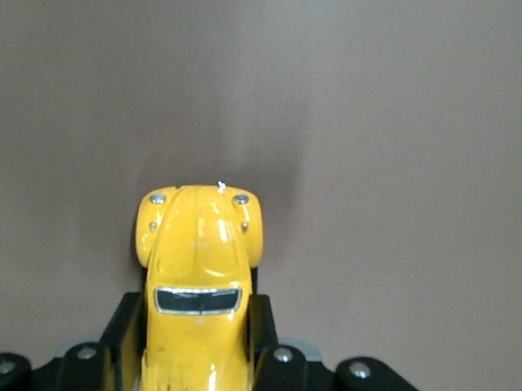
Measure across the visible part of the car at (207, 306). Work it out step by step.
Physical size ≈ 3.4 cm
Edges: (145, 306), (248, 306)
Size in pixels = 248 − 145 = 103 px
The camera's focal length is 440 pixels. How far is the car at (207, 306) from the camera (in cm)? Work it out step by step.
Depth = focal length × physical size / size in pixels = 440 × 3.4 / 103 = 14.5 cm
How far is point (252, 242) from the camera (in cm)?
16.4
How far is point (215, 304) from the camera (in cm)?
14.5
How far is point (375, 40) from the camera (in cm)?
18.6
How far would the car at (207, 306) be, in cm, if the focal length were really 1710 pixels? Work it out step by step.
Depth = focal length × physical size / size in pixels = 1710 × 3.4 / 103 = 56.4 cm
